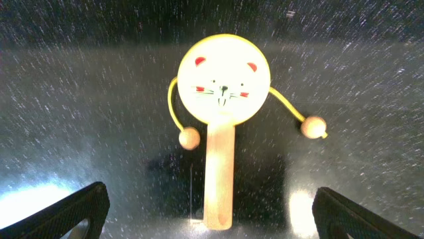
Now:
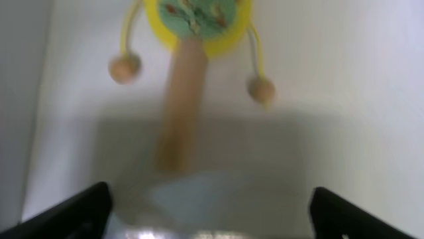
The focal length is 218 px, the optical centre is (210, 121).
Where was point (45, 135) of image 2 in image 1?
out of view
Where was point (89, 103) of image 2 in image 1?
out of view
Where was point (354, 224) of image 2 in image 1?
on the gripper
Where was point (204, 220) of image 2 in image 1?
out of view
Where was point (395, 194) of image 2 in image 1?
out of view
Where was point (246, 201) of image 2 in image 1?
out of view
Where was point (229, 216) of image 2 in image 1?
out of view
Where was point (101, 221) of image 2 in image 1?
on the gripper
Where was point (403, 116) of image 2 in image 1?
out of view
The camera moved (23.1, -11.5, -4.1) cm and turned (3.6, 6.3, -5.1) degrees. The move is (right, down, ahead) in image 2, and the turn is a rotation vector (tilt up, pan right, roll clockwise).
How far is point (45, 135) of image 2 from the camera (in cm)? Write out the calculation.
Same point in image 1: out of view, so can't triangulate
Depth ≈ 10.4 cm
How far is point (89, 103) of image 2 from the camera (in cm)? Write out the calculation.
Same point in image 1: out of view, so can't triangulate
Depth ≈ 10.6 cm
